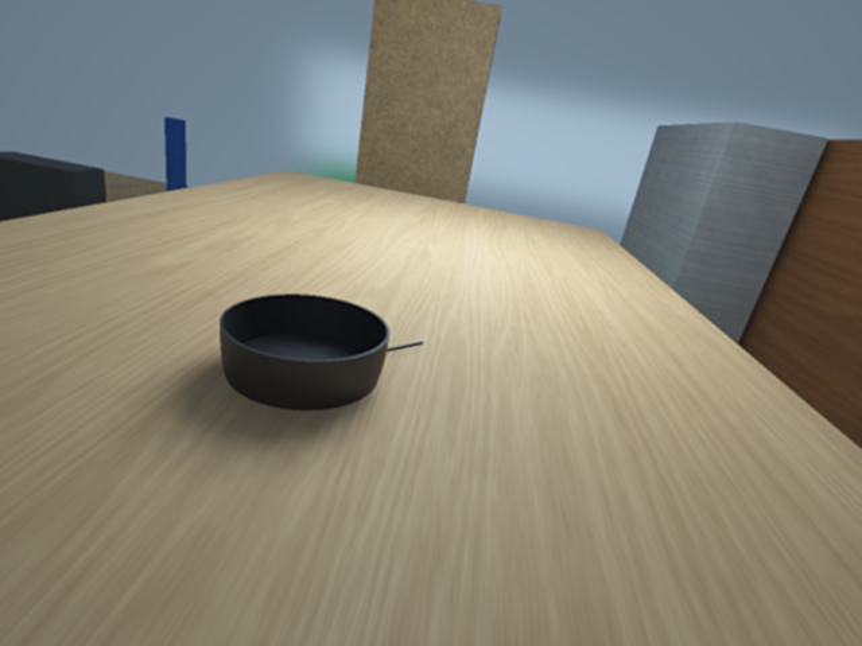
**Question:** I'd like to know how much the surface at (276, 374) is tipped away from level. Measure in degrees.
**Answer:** 88°

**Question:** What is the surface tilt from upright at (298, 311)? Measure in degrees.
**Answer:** 3°

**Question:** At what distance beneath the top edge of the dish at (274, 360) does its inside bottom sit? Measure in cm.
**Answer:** 3.8 centimeters

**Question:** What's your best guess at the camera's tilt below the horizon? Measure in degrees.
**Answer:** 22°

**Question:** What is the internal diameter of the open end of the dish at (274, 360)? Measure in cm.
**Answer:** 12.9 centimeters

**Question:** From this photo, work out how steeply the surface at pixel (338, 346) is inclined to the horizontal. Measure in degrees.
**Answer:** 1°

